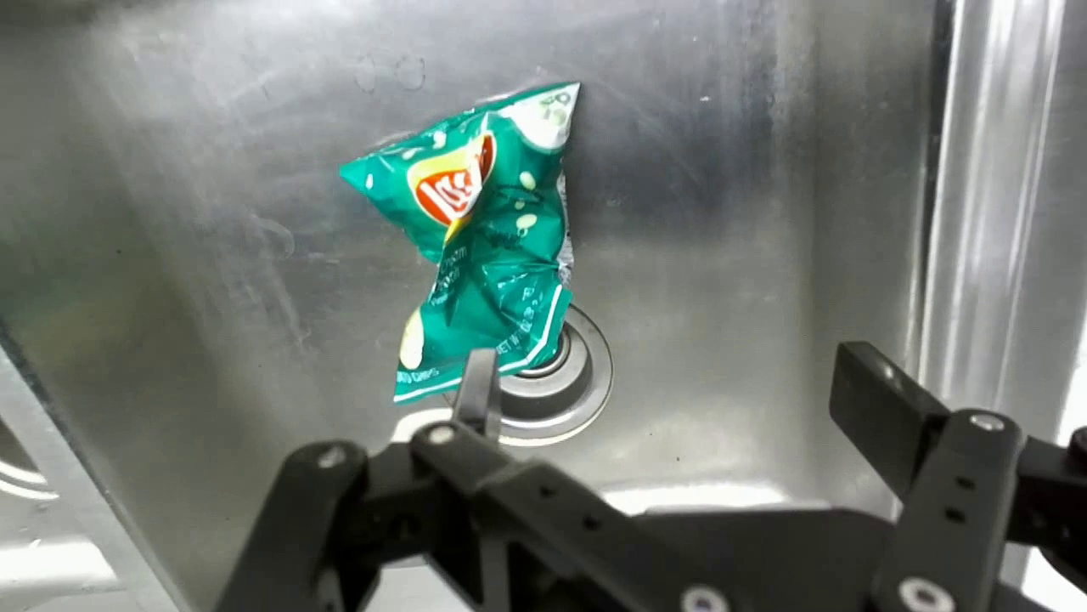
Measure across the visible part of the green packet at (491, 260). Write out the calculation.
Real size ≈ 13.2 cm
Endpoints: (456, 114), (518, 372)
Size in pixels = √((518 - 456)² + (372 - 114)²) = 265 px
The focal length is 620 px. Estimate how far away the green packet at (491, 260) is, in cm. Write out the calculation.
Depth = focal length · real size / size in pixels = 620 · 13.2 / 265 = 30.9 cm
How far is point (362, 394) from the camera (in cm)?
41.1
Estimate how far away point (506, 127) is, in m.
0.285
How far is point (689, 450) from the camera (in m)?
0.411
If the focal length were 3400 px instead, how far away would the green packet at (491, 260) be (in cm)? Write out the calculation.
Depth = focal length · real size / size in pixels = 3400 · 13.2 / 265 = 169.4 cm
